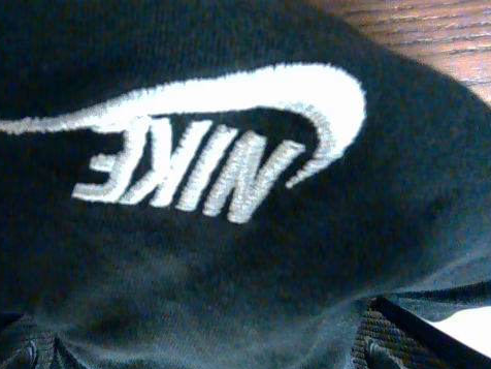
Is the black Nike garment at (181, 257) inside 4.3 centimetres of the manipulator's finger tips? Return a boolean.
true
